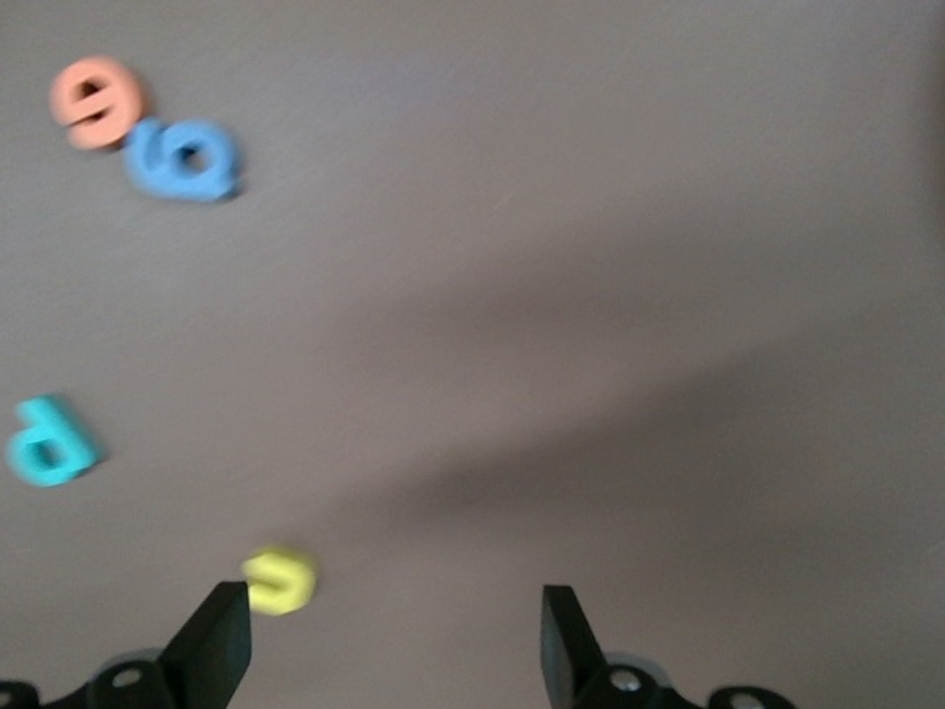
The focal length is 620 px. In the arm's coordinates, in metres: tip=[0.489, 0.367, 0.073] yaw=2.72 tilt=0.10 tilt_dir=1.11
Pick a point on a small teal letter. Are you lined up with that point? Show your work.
Small teal letter: pixel (53, 449)
Spot straight below the gripper: (411, 493)
Gap right in the picture ≈ -0.136 m
Gap up in the picture ≈ 0.021 m
Picture right, in the arm's axes = (cos(yaw), sin(yaw)) = (cos(2.72), sin(2.72)) = (-0.912, 0.409)
Picture up, in the arm's axes = (-sin(yaw), cos(yaw)) = (-0.409, -0.912)
Move = gap right × picture right + gap up × picture up = -0.136 × (-0.912, 0.409) + 0.021 × (-0.409, -0.912) = (0.115, -0.075) m
Goal = tip + move = (0.489, 0.367) + (0.115, -0.075) = (0.604, 0.292) m
Length of the move = √(0.115² + (-0.075)²) = 0.137 m
Lined up (within 0.02 m)? 0.137 ≥ 0.02, so no
